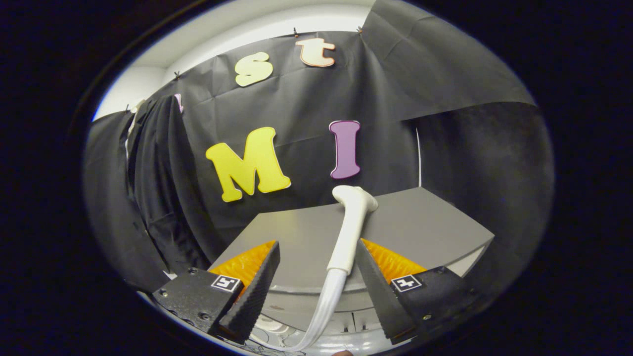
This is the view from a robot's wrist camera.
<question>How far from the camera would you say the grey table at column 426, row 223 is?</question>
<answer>23.7 cm</answer>
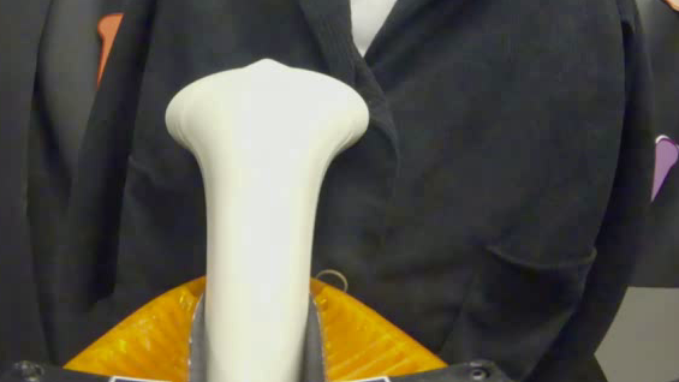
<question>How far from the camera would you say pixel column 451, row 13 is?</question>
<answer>21.4 cm</answer>
